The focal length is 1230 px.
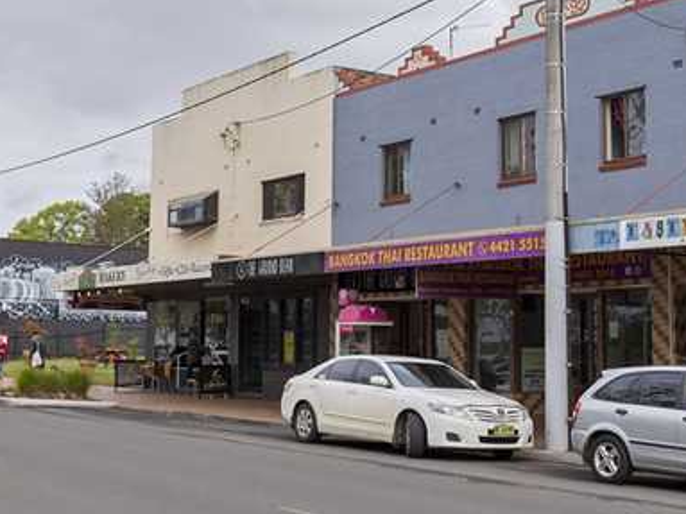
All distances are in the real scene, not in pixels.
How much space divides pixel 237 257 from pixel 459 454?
13074 millimetres

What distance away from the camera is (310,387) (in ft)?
64.4

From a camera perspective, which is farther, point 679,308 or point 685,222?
point 679,308

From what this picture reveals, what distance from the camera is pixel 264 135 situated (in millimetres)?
30586

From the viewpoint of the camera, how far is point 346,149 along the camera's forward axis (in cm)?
2785

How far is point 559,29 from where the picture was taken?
60.4 ft

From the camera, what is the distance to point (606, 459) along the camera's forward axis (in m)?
15.4

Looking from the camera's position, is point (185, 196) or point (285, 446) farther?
point (185, 196)

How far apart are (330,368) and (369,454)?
6.40ft

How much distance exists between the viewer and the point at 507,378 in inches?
972

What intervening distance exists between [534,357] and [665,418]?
9694 millimetres

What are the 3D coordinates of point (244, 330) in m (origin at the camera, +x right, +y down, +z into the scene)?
(-2.67, 1.97, 33.19)

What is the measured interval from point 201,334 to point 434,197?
11.7m

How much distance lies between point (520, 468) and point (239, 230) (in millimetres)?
15583

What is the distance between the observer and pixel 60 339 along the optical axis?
58931 millimetres

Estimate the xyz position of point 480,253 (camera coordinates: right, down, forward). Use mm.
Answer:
(2293, -67, 20684)

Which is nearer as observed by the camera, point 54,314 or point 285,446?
point 285,446

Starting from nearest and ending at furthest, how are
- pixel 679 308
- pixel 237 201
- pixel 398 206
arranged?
1. pixel 679 308
2. pixel 398 206
3. pixel 237 201

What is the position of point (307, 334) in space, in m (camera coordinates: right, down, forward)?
(-0.90, 1.90, 30.51)

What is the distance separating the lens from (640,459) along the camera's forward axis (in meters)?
14.9

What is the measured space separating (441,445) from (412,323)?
9.89 metres

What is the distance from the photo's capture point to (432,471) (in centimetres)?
1569

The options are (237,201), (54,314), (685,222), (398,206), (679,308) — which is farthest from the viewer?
(54,314)
